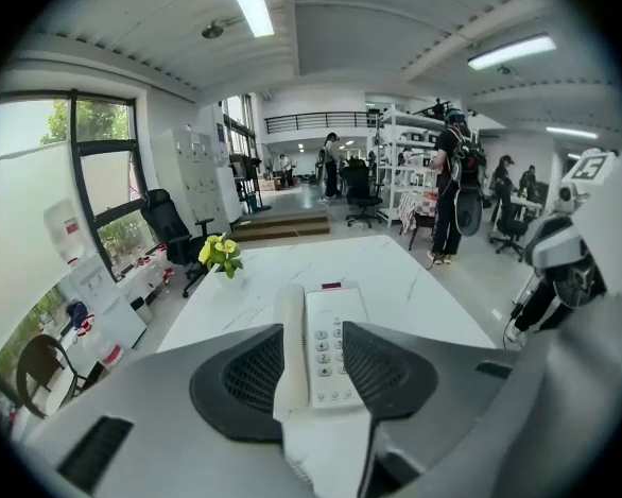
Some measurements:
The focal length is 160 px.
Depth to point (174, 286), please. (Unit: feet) Looks like 5.4 feet.
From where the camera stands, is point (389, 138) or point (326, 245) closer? The nearer one is point (326, 245).
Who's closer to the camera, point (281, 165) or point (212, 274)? point (212, 274)
